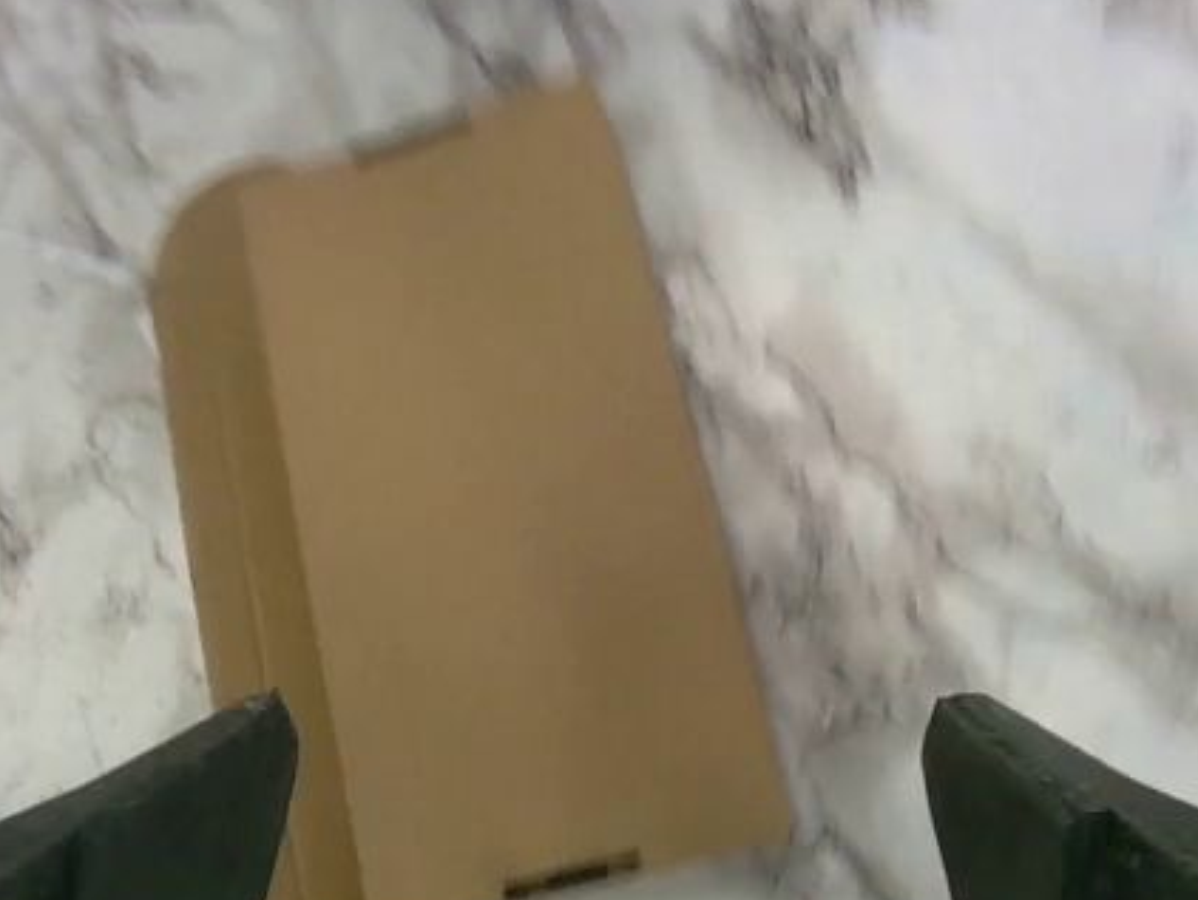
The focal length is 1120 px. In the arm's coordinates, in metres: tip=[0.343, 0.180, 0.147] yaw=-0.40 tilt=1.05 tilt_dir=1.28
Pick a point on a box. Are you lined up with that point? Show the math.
Box: pixel (447, 503)
Where the gripper would land if lowered straight down: (694, 728)
Gap right in the image: about -0.055 m
Gap up in the image: about 0.050 m
Image right, in the arm's axes = (cos(yaw), sin(yaw)) = (cos(-0.40), sin(-0.40)) = (0.921, -0.389)
Image up, in the arm's axes = (-sin(yaw), cos(yaw)) = (0.389, 0.921)
Move = gap right * image right + gap up * image up = -0.055 * (0.921, -0.389) + 0.050 * (0.389, 0.921) = (-0.031, 0.067) m
New position = tip + move = (0.343, 0.180) + (-0.031, 0.067) = (0.312, 0.247) m
Length of the move = sqrt((-0.031)^2 + 0.067^2) = 0.074 m
Lined up (within 0.02 m)? 0.074 >= 0.02, so no
